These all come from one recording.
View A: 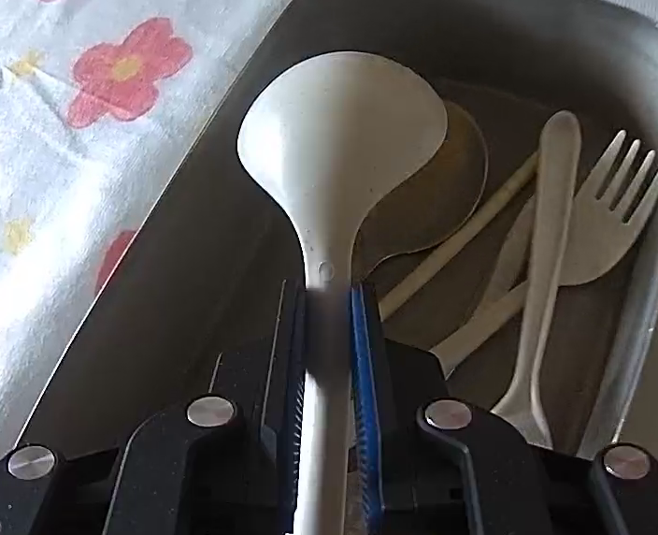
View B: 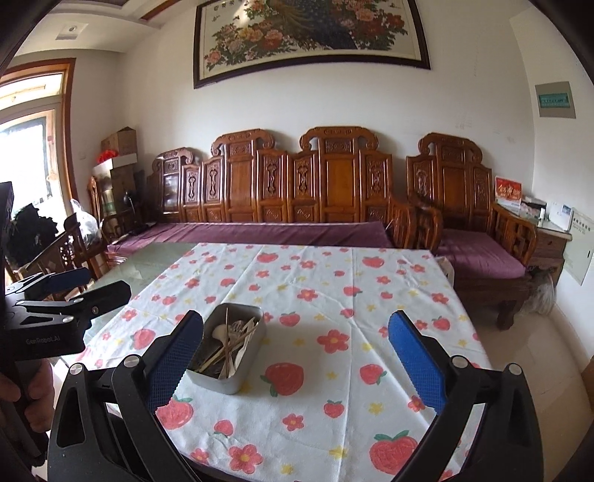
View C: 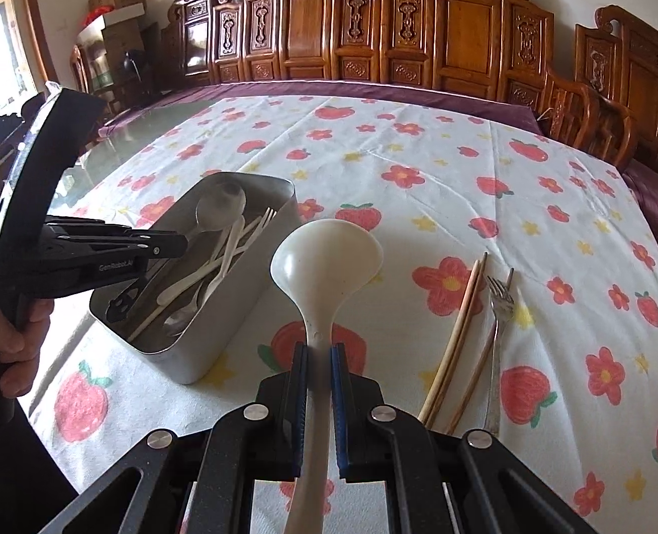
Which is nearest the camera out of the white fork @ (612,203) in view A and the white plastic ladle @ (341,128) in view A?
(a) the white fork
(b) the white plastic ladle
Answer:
b
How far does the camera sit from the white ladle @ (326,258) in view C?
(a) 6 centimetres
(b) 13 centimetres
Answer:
b
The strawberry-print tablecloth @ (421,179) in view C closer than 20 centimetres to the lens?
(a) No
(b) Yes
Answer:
a
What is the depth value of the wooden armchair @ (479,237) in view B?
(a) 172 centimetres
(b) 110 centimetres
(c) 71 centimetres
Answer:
b
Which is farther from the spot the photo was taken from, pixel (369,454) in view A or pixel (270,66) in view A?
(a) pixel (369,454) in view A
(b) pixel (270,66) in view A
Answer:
b
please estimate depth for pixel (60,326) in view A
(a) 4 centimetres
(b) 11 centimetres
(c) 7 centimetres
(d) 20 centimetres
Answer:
d
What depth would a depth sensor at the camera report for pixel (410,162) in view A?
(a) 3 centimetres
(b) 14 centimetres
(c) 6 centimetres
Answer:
b
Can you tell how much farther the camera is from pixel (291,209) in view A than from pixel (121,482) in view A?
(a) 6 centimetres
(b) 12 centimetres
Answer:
a
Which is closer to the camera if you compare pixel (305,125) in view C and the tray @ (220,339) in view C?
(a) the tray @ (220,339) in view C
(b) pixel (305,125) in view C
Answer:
a
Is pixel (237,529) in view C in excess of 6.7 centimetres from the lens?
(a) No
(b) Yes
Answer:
a
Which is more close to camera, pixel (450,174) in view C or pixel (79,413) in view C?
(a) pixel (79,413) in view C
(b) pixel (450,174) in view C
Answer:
a
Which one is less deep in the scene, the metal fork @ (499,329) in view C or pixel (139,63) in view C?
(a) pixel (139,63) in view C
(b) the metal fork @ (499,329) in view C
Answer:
b
